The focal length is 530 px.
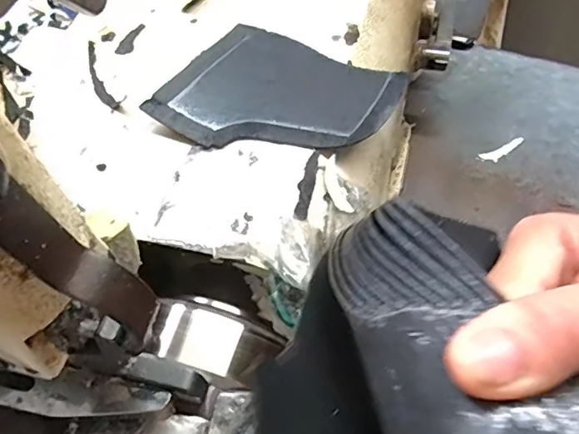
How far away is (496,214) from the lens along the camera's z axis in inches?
15.87

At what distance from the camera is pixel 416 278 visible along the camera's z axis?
0.153 meters

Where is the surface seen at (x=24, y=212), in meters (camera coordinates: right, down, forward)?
(-0.055, -0.001, 0.108)

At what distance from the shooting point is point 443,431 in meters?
0.129

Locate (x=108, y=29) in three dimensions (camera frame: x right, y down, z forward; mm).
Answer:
(-114, -118, 332)

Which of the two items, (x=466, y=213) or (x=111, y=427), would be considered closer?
(x=111, y=427)

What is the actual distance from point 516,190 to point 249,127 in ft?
0.808

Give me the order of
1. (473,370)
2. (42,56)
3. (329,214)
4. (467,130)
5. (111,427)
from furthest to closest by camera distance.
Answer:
(467,130)
(42,56)
(329,214)
(111,427)
(473,370)

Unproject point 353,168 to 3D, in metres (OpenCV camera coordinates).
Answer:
(0.035, -0.026, 0.283)

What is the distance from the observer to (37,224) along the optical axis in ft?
0.367

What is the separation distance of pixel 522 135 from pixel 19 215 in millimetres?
419

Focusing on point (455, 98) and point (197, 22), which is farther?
point (455, 98)

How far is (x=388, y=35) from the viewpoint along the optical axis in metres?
0.334

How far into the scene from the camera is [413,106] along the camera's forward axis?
46.0 cm

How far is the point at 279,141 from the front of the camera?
0.269 meters

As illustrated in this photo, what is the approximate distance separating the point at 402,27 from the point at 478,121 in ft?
0.443

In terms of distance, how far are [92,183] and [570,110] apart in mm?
391

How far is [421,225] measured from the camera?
0.526 ft

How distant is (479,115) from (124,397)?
14.80 inches

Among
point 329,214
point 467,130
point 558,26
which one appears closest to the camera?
point 329,214

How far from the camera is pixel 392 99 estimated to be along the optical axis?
0.901 ft

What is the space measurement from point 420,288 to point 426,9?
0.336m
